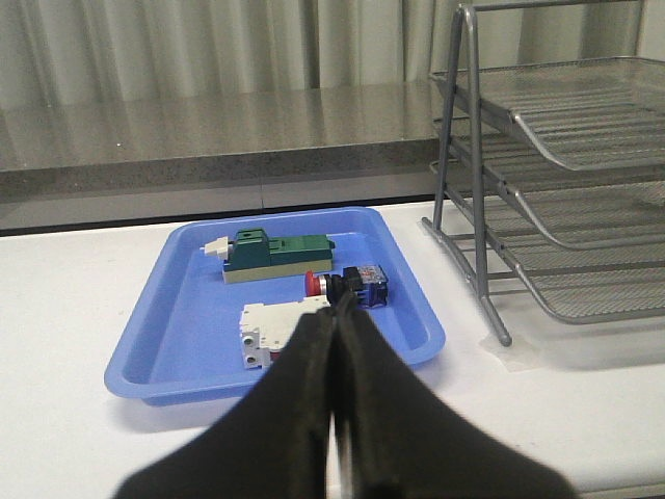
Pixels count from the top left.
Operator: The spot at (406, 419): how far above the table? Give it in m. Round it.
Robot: about 0.22 m
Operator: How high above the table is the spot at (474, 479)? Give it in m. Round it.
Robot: about 0.22 m
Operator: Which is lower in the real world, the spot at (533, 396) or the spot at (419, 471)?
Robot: the spot at (533, 396)
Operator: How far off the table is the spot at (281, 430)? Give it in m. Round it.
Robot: about 0.22 m
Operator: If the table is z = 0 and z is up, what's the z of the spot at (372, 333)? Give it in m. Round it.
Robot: about 0.21 m
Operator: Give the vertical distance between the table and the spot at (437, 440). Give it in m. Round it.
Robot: about 0.22 m
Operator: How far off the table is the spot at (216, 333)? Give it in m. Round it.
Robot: about 0.00 m
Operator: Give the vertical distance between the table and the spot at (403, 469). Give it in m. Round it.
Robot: about 0.22 m
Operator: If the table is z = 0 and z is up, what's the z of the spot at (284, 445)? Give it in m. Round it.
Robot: about 0.22 m
